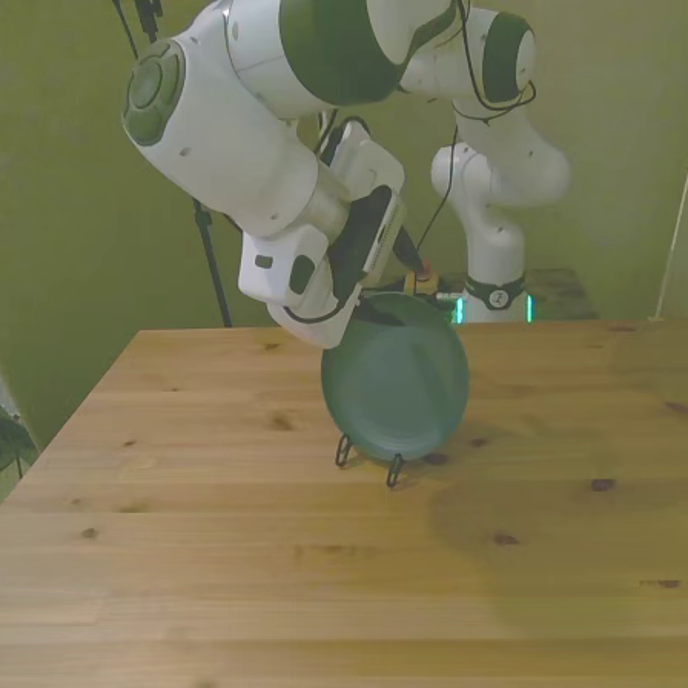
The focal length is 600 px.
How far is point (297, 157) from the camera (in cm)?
46.7
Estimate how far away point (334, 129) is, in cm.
53.5
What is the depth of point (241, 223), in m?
0.484
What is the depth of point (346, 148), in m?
0.545
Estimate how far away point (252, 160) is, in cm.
42.8
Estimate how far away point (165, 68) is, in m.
0.387
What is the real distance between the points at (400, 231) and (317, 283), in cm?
12.9
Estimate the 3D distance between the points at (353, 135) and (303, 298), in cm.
16.2
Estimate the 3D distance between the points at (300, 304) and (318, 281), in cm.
3.7
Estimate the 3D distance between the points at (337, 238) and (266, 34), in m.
0.169
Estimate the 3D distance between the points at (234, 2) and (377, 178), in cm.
18.8
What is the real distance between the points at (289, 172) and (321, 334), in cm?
15.5
